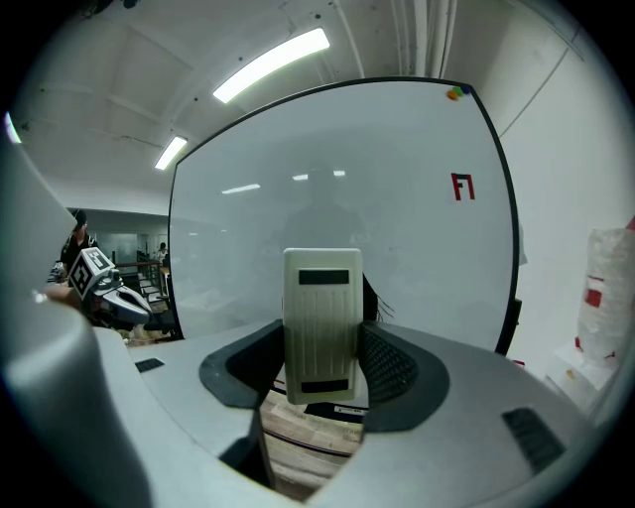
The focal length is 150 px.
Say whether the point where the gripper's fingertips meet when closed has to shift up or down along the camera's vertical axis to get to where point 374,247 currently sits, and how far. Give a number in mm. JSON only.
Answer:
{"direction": "up", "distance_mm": 54}

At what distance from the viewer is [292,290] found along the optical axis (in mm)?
93

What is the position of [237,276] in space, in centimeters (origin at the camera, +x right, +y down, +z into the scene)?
(-22.7, 7.9, 38.6)

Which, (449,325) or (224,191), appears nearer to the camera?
(449,325)

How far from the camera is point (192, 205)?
463 mm

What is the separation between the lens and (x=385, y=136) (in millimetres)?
265

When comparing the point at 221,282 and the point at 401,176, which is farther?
the point at 221,282

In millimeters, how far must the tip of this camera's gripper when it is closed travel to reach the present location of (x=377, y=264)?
211

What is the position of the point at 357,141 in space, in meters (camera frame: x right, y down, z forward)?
(0.085, -0.235, 0.284)

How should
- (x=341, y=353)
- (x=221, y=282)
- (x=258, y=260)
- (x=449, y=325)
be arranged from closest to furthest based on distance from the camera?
(x=341, y=353)
(x=449, y=325)
(x=258, y=260)
(x=221, y=282)

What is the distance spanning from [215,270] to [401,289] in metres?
0.509

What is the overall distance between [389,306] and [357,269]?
23.0cm

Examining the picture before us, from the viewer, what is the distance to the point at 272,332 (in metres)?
0.078

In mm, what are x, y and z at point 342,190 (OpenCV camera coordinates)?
(50, -118, 297)

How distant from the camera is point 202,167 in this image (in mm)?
449

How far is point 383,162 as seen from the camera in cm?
27.0

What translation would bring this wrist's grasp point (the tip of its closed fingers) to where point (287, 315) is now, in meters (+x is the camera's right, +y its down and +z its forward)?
(-0.013, -0.010, -0.017)

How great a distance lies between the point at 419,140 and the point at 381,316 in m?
0.380

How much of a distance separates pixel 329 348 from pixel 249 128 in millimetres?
579

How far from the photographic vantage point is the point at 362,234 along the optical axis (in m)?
0.287

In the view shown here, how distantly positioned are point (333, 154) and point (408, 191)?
177mm

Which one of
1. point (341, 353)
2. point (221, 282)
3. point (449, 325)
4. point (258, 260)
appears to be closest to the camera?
point (341, 353)

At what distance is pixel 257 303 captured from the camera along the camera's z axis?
1.198 feet

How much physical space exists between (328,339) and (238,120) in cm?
65.5

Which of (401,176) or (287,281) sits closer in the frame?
(287,281)

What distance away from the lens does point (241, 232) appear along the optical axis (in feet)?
1.242

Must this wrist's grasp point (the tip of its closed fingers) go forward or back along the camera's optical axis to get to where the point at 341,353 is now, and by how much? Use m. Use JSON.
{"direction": "back", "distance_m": 0.018}
